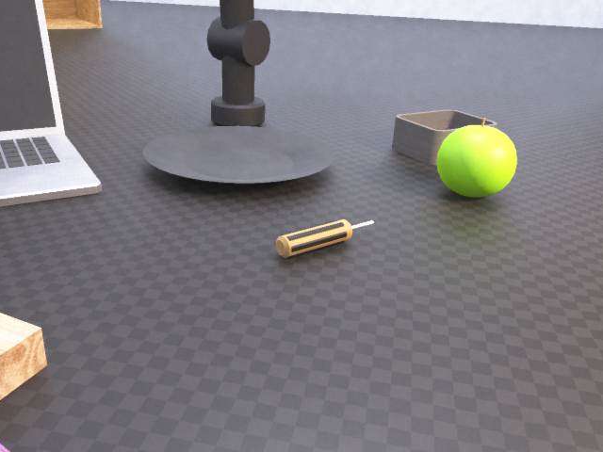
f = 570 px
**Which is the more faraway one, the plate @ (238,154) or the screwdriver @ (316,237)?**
the plate

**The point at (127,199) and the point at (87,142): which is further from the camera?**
the point at (87,142)

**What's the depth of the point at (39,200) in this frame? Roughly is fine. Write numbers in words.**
fifty-six centimetres

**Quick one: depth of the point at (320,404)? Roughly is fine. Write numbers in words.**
thirty-three centimetres

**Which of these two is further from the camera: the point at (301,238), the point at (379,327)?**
the point at (301,238)

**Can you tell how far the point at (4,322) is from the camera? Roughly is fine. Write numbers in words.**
thirty-three centimetres

